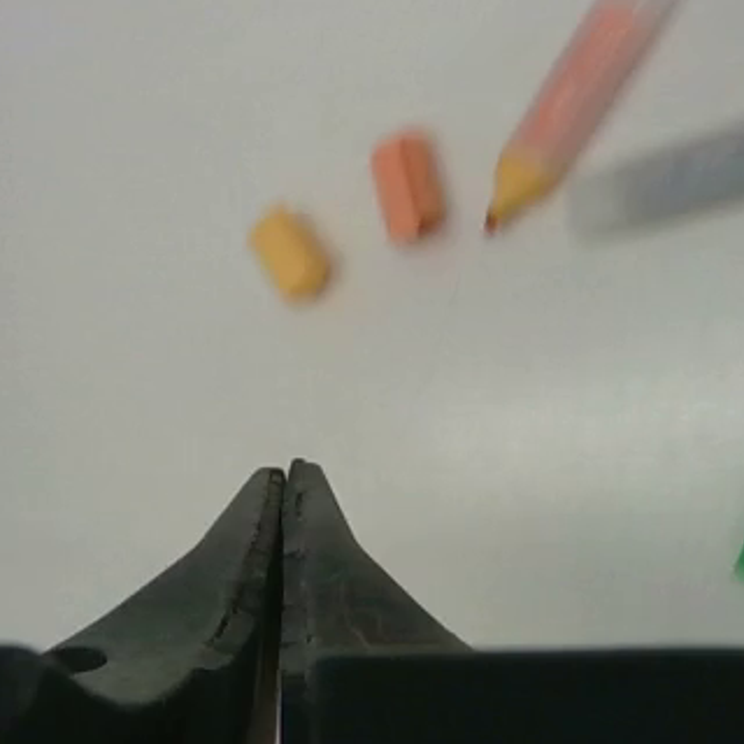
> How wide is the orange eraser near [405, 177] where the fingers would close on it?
0.9 in.
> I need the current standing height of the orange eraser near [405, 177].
0.6 in.
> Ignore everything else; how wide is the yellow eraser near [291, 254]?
1.0 in.
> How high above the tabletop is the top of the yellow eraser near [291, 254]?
0.6 in.
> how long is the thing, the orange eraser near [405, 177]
1.6 in.
